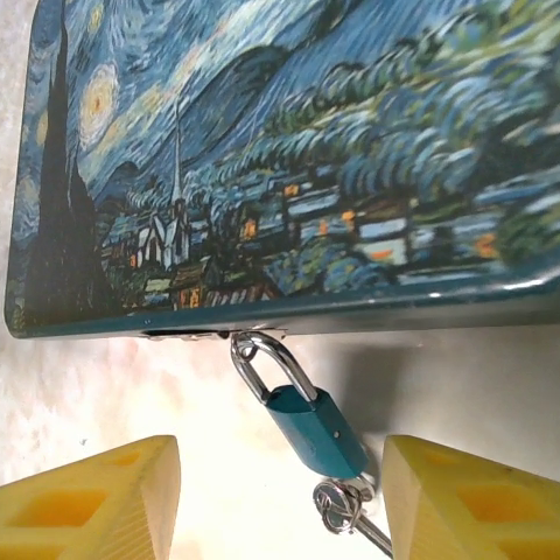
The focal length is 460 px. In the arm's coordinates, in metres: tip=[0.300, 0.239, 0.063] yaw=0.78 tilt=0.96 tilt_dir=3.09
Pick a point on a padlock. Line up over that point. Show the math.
Padlock: pixel (314, 426)
Where the gripper would land: (407, 435)
Offset right in the image ≈ -0.011 m
Offset up in the image ≈ 0.004 m
Image right, in the arm's axes = (cos(yaw), sin(yaw)) = (cos(0.78), sin(0.78)) = (0.711, 0.703)
Image up, in the arm's axes = (-sin(yaw), cos(yaw)) = (-0.703, 0.711)
Move = offset right · image right + offset up · image up = -0.011 · (0.711, 0.703) + 0.004 · (-0.703, 0.711) = (-0.011, -0.005) m
New position = tip + move = (0.300, 0.239) + (-0.011, -0.005) = (0.289, 0.234) m
Length of the move = √((-0.011)² + (-0.005)²) = 0.012 m
Lined up before moving (within 0.02 m)? 0.012 < 0.02, so yes
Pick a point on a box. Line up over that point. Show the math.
Box: pixel (349, 152)
Where the gripper would land: (407, 435)
Offset right in the image ≈ 0.034 m, after correcting for the viewing angle (in raw pixels, the point is left of the landing spot)
Offset up in the image ≈ 0.047 m
Image right, in the arm's axes = (cos(yaw), sin(yaw)) = (cos(0.78), sin(0.78)) = (0.711, 0.703)
Image up, in the arm's axes = (-sin(yaw), cos(yaw)) = (-0.703, 0.711)
Move = offset right · image right + offset up · image up = 0.034 · (0.711, 0.703) + 0.047 · (-0.703, 0.711) = (-0.009, 0.057) m
New position = tip + move = (0.300, 0.239) + (-0.009, 0.057) = (0.291, 0.296) m
Length of the move = √((-0.009)² + 0.057²) = 0.058 m
Lined up before moving (within 0.02 m)? 0.058 ≥ 0.02, so no
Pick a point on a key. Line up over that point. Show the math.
Key: pixel (343, 510)
Where the gripper would land: (407, 435)
Offset right in the image ≈ -0.021 m
Offset up in the image ≈ -0.023 m
Image right, in the arm's axes = (cos(yaw), sin(yaw)) = (cos(0.78), sin(0.78)) = (0.711, 0.703)
Image up, in the arm's axes = (-sin(yaw), cos(yaw)) = (-0.703, 0.711)
Move = offset right · image right + offset up · image up = -0.021 · (0.711, 0.703) + (-0.023) · (-0.703, 0.711) = (0.001, -0.031) m
New position = tip + move = (0.300, 0.239) + (0.001, -0.031) = (0.301, 0.208) m
Length of the move = √(0.001² + (-0.031)²) = 0.031 m
Lined up before moving (within 0.02 m)? 0.031 ≥ 0.02, so no
